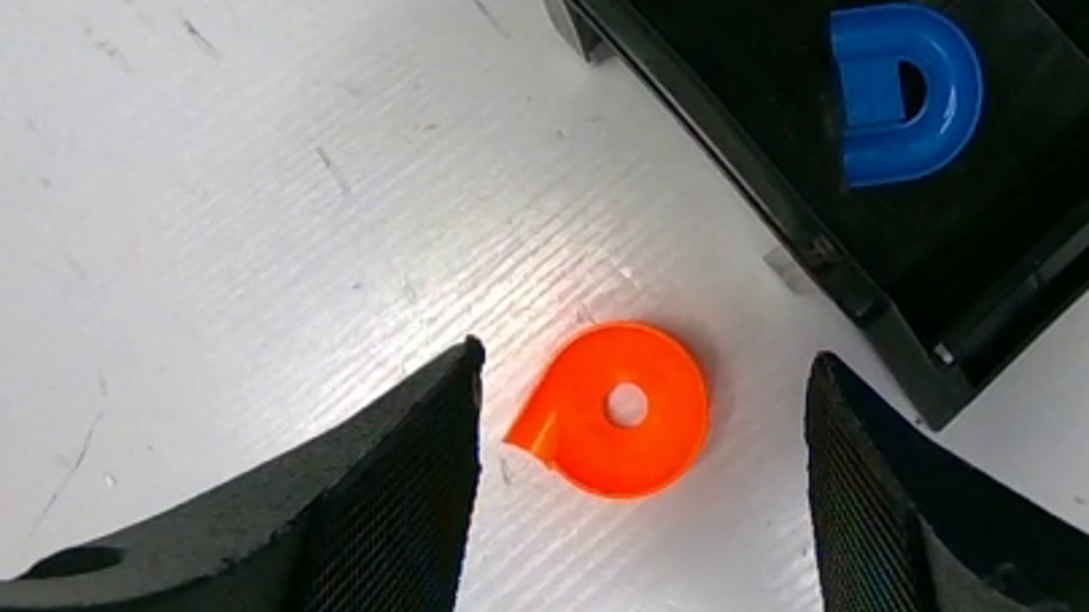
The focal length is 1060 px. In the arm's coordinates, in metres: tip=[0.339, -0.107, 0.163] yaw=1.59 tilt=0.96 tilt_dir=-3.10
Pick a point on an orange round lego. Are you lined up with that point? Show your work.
Orange round lego: at (618, 408)
Going straight down, the gripper lands at: (679, 348)
Error right in the picture ≈ -0.017 m
Error up in the picture ≈ -0.017 m
Picture right, in the arm's axes = (cos(yaw), sin(yaw)) = (cos(1.59), sin(1.59)) = (-0.019, 1.000)
Picture up, in the arm's axes = (-sin(yaw), cos(yaw)) = (-1.000, -0.019)
Move = error right · picture right + error up · picture up = -0.017 · (-0.019, 1.000) + (-0.017) · (-1.000, -0.019) = (0.017, -0.017) m
New position = tip + move = (0.339, -0.107) + (0.017, -0.017) = (0.356, -0.124) m
Length of the move = √(0.017² + (-0.017)²) = 0.024 m
Lined up (within 0.02 m)? 0.024 ≥ 0.02, so no
